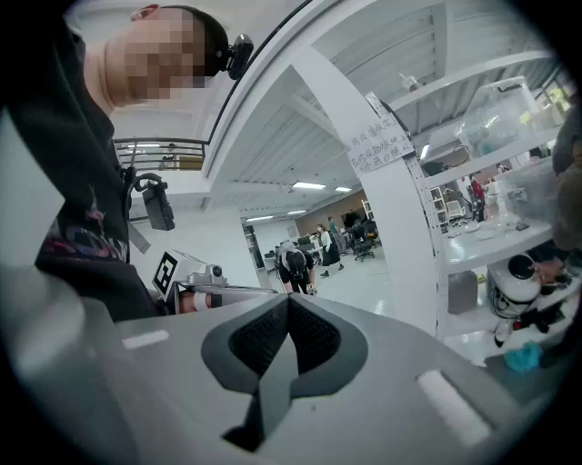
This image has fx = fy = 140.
Query: Figure out the depth difference between the surface at (262, 246) and the closer surface at (181, 232)
In m, please.
Result: The surface at (262, 246) is 1.96m farther back.
Query: Please compare the surface at (228, 190) and the surface at (265, 208) and say which is nearer to the camera.
Result: The surface at (228, 190) is closer.
Query: How far is the surface at (245, 212) located from the surface at (389, 219) in m?
Result: I'd say 4.48m.
Query: Check which of the surface at (187, 204) and the surface at (245, 212) is farther from the camera.
Result: The surface at (245, 212) is the more distant one.
Query: How far does the surface at (389, 219) lie from the point of view of this shot in m?
Result: 0.54m.
